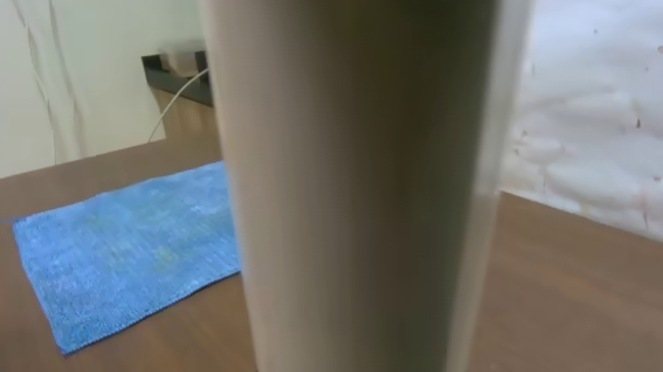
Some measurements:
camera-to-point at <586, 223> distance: 48 cm
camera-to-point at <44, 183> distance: 70 cm
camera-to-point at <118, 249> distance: 50 cm
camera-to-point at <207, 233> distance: 52 cm
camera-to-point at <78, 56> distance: 172 cm
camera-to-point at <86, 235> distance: 53 cm
